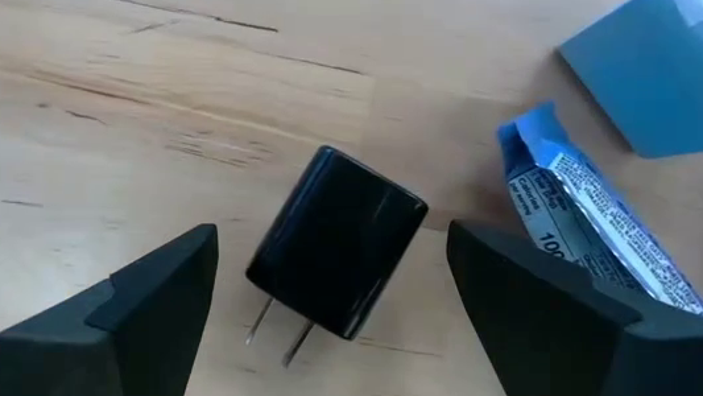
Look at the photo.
Query: Someone meant to say 'the right one' of the blue packet @ <580, 215> and the black plug-in charger @ <336, 243>, as the camera sees them, but said 'the left one' by mistake. Which did they intend, the black plug-in charger @ <336, 243> or the blue packet @ <580, 215>?
Result: the blue packet
Query: If I'm looking into the lens and want the blue packet @ <580, 215> moved next to the black plug-in charger @ <336, 243>, do I move it to my left or right?
Result: right
